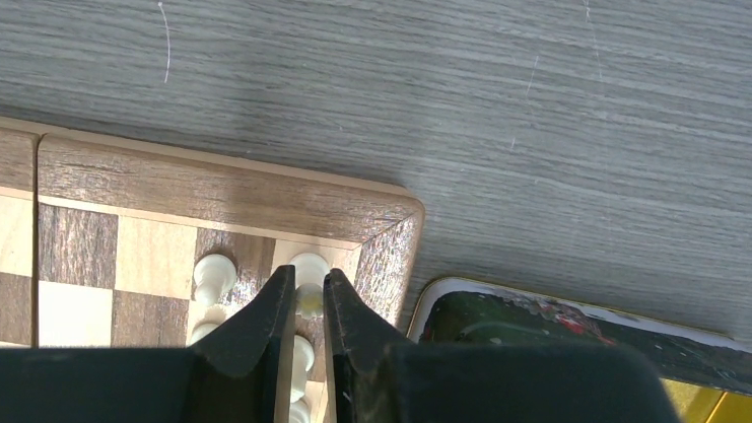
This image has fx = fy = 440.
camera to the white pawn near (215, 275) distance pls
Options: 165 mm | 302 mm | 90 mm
165 mm
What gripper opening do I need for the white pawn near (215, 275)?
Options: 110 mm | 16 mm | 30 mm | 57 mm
16 mm
